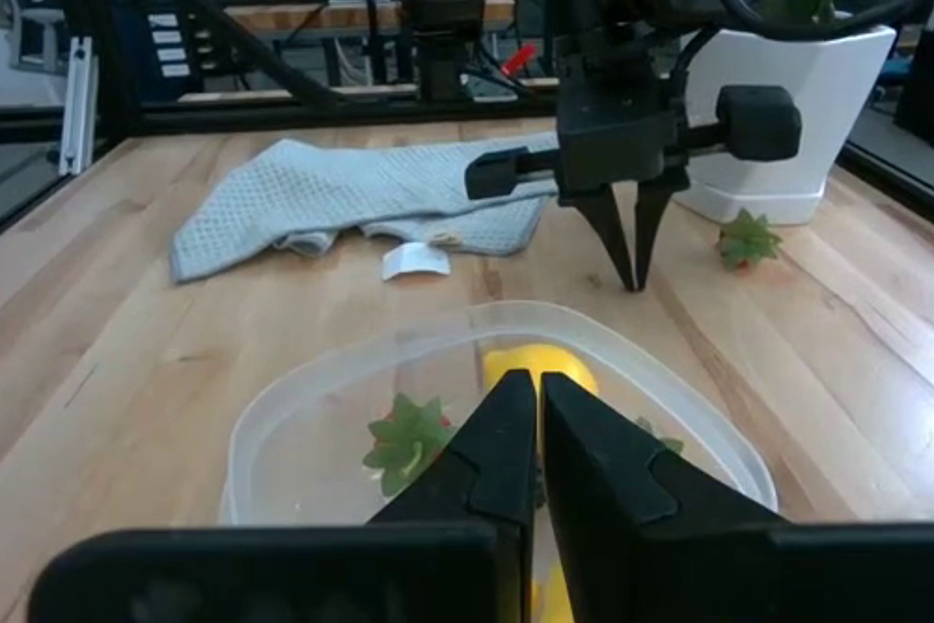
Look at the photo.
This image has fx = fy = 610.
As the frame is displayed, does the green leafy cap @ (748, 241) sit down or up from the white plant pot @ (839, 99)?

down

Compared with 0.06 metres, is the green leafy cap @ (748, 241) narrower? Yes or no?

yes

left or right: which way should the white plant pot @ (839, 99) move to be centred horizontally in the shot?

left

